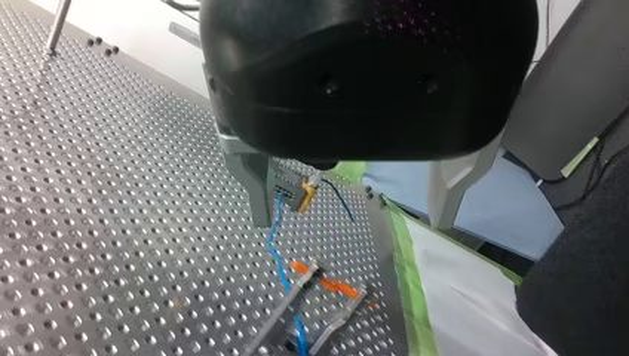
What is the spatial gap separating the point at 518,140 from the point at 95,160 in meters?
1.25

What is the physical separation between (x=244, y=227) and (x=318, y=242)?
107mm

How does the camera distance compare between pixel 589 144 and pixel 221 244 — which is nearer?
pixel 221 244

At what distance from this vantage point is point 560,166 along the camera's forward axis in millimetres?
1239

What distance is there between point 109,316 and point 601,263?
0.74 m

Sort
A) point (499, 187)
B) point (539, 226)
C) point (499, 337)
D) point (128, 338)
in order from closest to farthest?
point (128, 338), point (499, 337), point (539, 226), point (499, 187)

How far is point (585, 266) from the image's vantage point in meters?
0.75

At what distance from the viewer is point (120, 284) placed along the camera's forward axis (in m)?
0.35

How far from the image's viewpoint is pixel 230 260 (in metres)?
0.44

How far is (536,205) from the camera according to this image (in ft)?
3.82

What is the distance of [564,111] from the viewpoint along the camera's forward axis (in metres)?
1.27

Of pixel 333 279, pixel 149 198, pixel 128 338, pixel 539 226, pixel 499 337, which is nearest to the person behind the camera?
pixel 128 338

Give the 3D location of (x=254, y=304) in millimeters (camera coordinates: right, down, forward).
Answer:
(-58, 100, 402)

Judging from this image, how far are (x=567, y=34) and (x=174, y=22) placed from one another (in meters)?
1.11

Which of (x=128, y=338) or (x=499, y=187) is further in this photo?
(x=499, y=187)

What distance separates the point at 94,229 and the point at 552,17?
4.761ft

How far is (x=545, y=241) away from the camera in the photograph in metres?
1.01

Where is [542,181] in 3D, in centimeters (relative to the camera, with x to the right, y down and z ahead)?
(63.7, -3.0, 129.6)

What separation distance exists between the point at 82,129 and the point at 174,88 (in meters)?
0.28

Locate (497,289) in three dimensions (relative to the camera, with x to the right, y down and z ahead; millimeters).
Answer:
(316, 174, 802)

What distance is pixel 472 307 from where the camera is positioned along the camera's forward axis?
2.210 feet

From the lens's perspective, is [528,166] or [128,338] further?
[528,166]

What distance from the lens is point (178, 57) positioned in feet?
3.37
